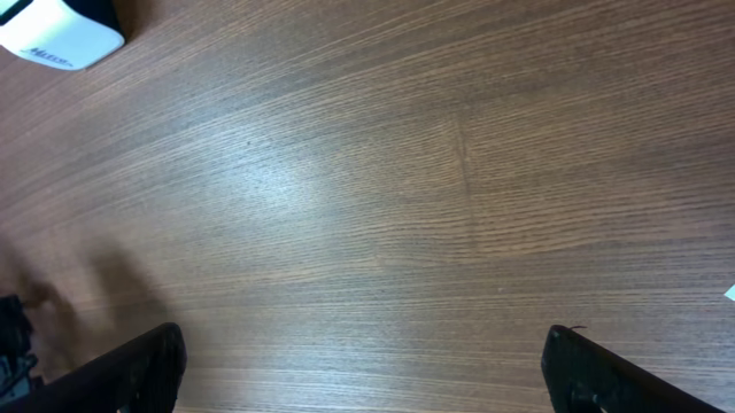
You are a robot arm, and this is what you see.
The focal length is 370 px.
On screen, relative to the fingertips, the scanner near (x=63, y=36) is higher.
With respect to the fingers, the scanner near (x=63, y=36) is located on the left.
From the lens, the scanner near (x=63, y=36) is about 30.6 cm away.
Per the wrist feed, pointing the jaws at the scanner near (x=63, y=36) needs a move up.
